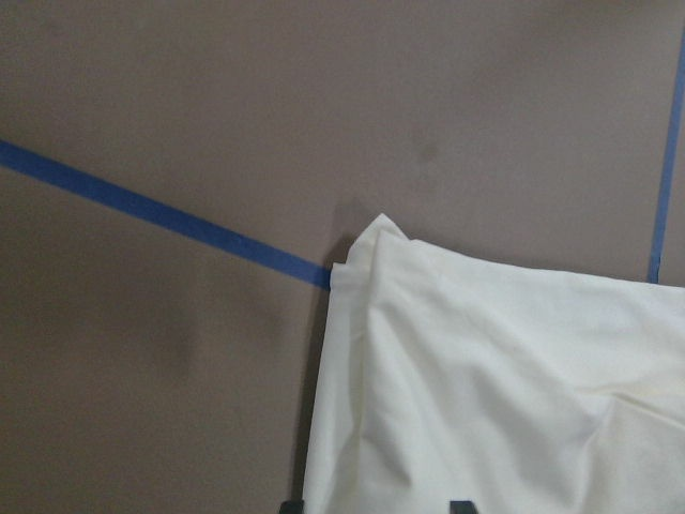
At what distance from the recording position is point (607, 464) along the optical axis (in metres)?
0.275

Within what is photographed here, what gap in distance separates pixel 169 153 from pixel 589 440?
261mm

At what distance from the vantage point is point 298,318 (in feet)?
0.777

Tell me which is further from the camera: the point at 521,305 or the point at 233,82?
the point at 521,305

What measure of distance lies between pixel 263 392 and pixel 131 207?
10.1cm

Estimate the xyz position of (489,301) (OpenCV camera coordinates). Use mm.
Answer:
(77, 22, 260)

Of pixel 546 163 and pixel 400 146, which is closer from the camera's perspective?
pixel 400 146

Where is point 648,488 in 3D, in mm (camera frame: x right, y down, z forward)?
(174, 130, 281)

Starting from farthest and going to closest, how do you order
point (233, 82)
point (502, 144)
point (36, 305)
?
point (502, 144)
point (233, 82)
point (36, 305)

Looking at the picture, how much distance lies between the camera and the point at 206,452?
0.707 ft

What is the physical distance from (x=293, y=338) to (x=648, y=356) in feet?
0.709

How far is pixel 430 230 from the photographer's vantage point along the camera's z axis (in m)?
0.267

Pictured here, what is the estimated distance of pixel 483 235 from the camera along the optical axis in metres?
0.278

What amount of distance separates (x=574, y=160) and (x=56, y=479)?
1.042ft

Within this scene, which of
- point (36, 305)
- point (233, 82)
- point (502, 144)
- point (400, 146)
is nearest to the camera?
point (36, 305)

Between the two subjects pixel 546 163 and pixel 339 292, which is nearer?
pixel 339 292

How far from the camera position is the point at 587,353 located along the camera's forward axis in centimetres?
28.2

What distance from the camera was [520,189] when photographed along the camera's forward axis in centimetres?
29.1

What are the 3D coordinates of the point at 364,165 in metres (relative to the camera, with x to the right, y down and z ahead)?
(0.011, -0.049, 0.259)

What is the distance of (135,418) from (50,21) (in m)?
0.174

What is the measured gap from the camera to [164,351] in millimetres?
215

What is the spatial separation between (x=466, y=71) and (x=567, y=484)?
0.235m

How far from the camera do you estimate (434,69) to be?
281 millimetres
